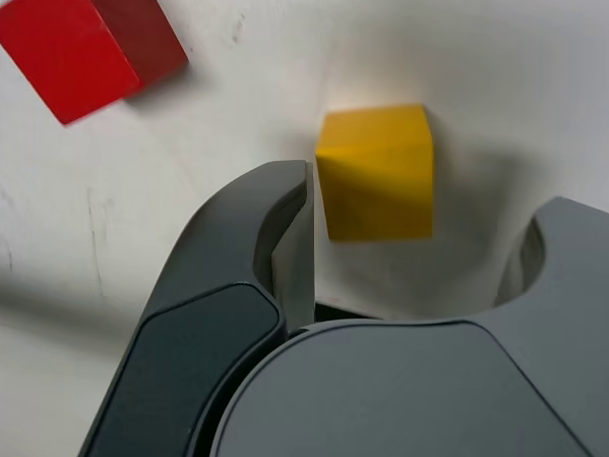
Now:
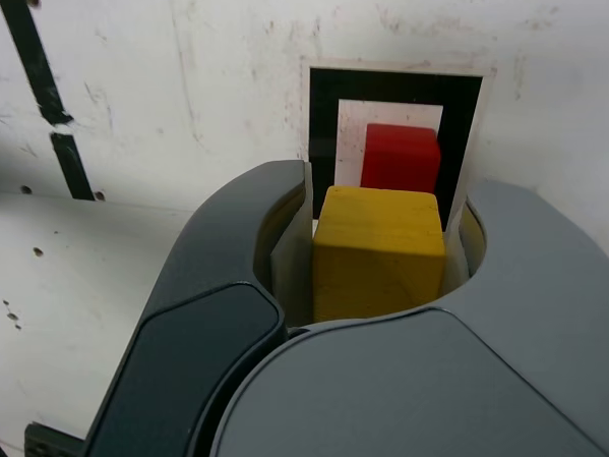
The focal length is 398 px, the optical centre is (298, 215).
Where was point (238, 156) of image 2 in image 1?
hidden
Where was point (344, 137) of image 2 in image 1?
hidden
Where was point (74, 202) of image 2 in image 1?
out of view
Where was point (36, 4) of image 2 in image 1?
out of view
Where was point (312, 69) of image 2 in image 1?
hidden
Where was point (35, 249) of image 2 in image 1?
out of view
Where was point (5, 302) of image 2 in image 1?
out of view
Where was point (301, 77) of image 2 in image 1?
hidden
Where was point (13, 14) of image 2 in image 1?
out of view
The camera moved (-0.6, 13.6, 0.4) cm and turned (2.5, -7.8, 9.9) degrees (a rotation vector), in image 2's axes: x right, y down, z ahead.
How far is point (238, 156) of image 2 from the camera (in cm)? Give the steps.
In image 1: hidden, so can't triangulate
Depth ≈ 26.8 cm
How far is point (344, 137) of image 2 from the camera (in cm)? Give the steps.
In image 1: hidden, so can't triangulate
Depth ≈ 24.9 cm
